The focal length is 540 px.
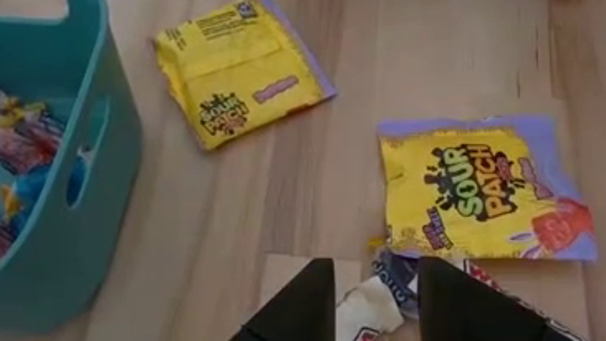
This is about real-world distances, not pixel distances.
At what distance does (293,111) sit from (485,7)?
12.3cm

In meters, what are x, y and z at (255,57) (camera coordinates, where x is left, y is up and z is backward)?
(0.024, 0.058, -0.279)

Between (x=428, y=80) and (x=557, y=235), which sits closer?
(x=557, y=235)

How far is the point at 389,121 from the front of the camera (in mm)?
261

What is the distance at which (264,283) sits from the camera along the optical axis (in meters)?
0.229

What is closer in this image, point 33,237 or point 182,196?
point 33,237

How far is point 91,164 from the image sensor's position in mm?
202

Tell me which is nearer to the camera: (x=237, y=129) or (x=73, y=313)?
(x=73, y=313)

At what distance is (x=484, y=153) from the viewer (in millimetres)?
235

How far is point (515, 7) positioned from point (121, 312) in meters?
0.252

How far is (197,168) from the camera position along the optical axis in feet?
0.851

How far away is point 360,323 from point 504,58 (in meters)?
0.159

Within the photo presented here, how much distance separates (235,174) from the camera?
0.256 meters

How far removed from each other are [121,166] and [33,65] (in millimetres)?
81

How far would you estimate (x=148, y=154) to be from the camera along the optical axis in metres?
0.266

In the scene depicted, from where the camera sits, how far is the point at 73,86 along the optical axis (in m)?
0.274

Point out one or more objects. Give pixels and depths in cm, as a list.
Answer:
- pale stick [363, 326]: 20.3 cm
- light teal bin [101, 136]: 20.7 cm

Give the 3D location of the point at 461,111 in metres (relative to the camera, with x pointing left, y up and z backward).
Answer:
(-0.078, 0.029, -0.262)
